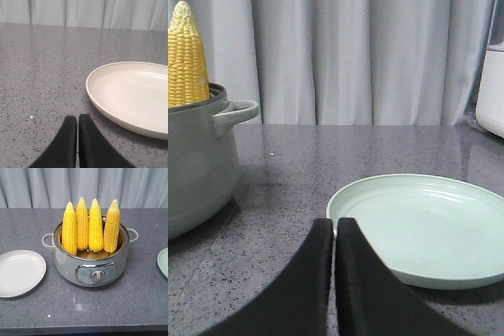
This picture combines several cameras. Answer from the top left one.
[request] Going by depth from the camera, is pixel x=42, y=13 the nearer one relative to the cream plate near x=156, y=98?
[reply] no
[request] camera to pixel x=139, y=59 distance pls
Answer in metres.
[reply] The camera is 0.502 metres from pixel x=139, y=59.
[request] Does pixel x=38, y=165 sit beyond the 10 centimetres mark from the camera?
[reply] no
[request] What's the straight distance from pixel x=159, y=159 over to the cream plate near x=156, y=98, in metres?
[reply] Around 0.121 metres.
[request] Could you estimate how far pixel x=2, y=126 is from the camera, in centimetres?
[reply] Pixel x=2, y=126 sits about 27.5 centimetres away.
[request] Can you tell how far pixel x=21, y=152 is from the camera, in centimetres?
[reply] Pixel x=21, y=152 sits about 24.0 centimetres away.
